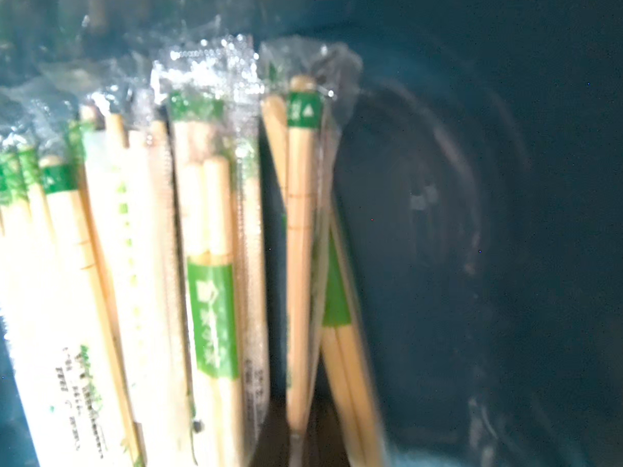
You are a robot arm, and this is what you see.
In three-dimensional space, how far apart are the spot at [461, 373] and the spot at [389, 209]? ~0.042 m.
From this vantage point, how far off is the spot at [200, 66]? ~0.077 m.
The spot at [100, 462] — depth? ~0.103 m.
